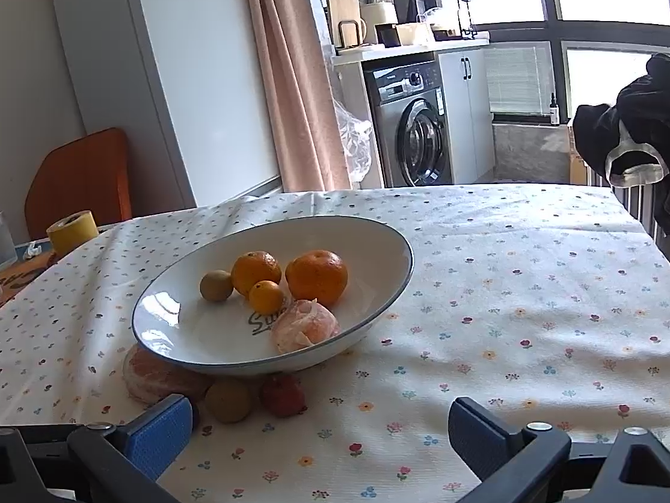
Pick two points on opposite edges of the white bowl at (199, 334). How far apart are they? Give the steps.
Physical size ~ 19.2 cm
Opposite edges: (134, 334), (412, 264)
Apparent size = sqrt((412 - 134)**2 + (334 - 264)**2) = 287 px
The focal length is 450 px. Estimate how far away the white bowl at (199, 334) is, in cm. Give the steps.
Distance = focal length * physical size / apparent size = 450 * 19.2 / 287 = 30.1 cm
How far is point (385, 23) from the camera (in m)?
1.93
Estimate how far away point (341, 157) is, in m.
1.41
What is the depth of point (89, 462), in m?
0.07
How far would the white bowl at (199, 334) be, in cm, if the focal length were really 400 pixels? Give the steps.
Distance = focal length * physical size / apparent size = 400 * 19.2 / 287 = 26.8 cm
